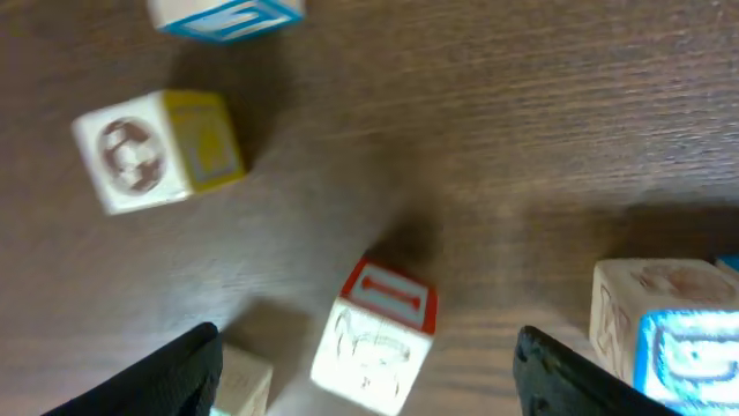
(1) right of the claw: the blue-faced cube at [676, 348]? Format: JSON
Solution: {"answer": true}
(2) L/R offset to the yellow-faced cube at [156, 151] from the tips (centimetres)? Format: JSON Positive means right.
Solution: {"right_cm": -5.8}
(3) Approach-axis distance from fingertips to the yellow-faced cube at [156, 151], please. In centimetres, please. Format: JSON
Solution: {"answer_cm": 2.9}
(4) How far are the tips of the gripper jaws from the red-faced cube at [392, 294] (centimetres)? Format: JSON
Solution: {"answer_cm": 2.3}
